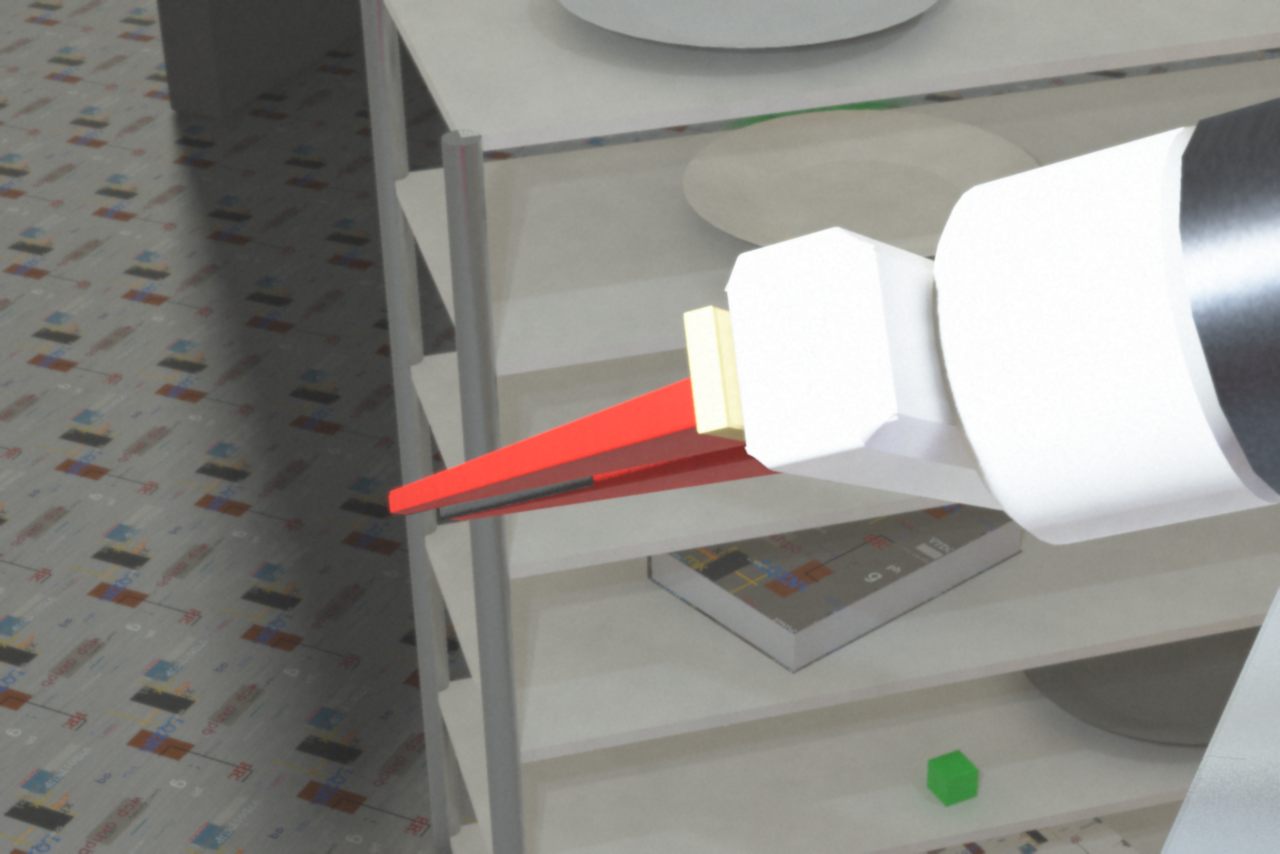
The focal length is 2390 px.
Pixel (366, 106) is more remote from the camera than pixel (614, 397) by 1.50 m.
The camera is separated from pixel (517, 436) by 1.50 m.
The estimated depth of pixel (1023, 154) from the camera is 1.48 m.
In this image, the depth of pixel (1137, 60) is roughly 1.32 m.
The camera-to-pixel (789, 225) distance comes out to 1.44 m.
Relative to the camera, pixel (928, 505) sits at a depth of 1.43 m.
